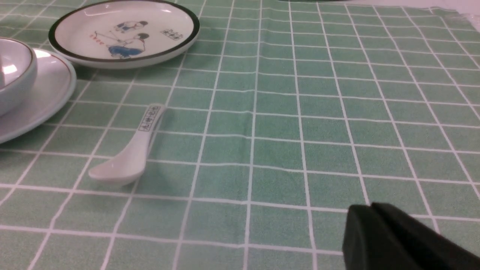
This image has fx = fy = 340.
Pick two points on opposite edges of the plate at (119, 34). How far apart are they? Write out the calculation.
Physical size ≈ 18.6 cm
Edge pixels: (48, 34), (198, 34)
Apparent size = 198 - 48 = 150 px
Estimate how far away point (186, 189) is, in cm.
28.6
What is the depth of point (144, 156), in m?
0.302
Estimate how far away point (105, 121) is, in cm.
34.7
